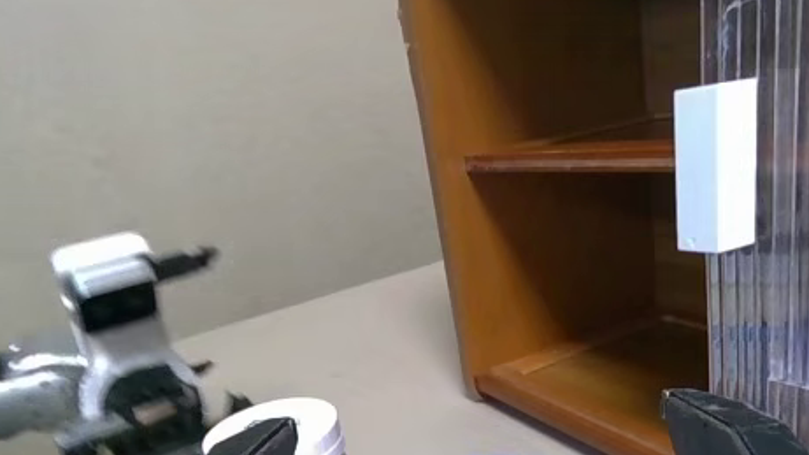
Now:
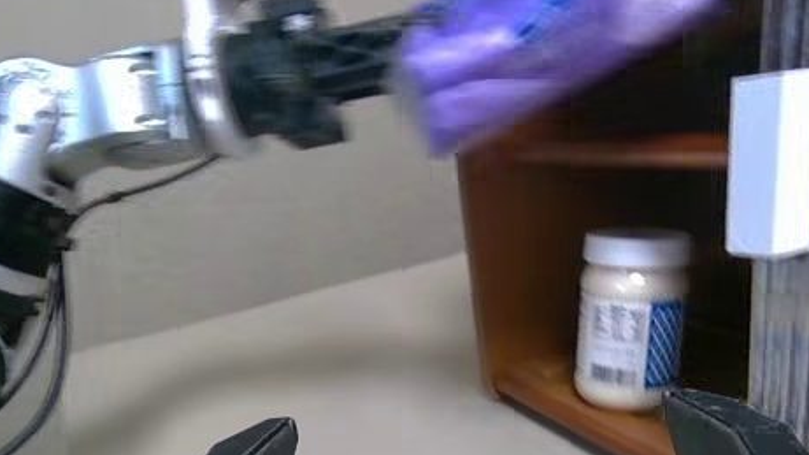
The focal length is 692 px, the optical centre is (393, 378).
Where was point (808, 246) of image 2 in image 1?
[752, 242]
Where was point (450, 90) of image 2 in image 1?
moved
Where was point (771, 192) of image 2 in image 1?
[714, 193]
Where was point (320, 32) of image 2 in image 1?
moved
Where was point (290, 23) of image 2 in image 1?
moved
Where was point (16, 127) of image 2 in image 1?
moved
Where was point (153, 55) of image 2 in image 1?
moved
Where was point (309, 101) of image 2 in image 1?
moved
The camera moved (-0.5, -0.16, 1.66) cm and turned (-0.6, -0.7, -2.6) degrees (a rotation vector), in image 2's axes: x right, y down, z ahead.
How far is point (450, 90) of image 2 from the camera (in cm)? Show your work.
In image 1: it moved, so can't triangulate
Estimated depth: about 29.5 cm
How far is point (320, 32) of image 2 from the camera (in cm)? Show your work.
In image 1: it moved, so can't triangulate
Estimated depth: about 32.7 cm
